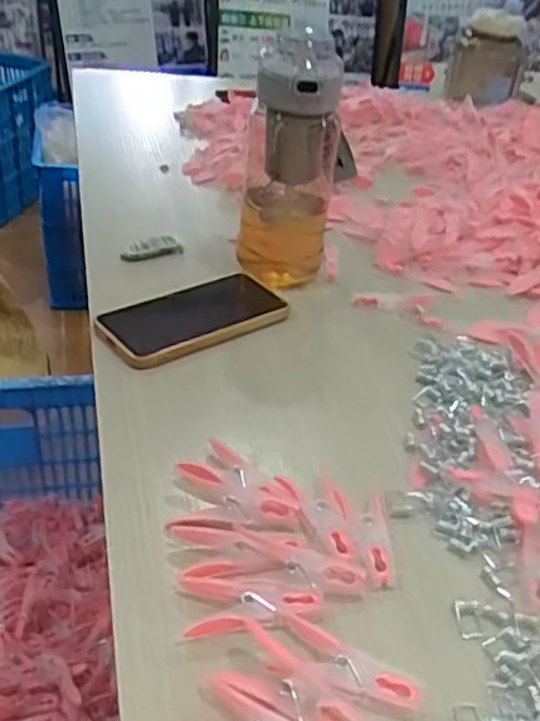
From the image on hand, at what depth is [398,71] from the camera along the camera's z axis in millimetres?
2425

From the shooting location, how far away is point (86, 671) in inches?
35.63

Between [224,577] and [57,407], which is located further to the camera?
[57,407]

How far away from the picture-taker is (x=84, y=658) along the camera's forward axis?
91.8 cm

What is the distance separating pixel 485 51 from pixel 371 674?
1144 mm

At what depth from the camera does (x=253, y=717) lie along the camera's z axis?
0.342 meters

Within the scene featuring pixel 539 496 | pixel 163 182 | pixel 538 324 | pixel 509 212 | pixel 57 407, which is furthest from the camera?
pixel 57 407

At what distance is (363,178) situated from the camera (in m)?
0.905

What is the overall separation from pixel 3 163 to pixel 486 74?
61.51 inches

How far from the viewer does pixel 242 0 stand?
94.88 inches

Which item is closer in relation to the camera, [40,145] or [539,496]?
[539,496]

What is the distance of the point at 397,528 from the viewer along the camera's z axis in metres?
0.456

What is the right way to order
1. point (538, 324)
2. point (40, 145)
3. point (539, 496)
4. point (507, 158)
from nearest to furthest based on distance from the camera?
1. point (539, 496)
2. point (538, 324)
3. point (507, 158)
4. point (40, 145)

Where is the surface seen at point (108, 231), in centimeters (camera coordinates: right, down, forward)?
(-20.4, -16.3, 95.0)

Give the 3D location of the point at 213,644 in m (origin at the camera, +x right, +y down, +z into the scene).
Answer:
(-0.030, 0.150, 0.379)

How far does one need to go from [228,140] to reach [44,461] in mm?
565

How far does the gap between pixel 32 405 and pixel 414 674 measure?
2.750 ft

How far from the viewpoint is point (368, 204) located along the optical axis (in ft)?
2.816

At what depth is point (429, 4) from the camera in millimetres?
2454

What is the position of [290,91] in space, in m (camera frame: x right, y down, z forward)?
(0.016, -0.212, 0.593)

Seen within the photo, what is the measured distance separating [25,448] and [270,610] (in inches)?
32.37

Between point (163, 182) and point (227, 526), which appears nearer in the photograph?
point (227, 526)

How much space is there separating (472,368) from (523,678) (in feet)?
0.899
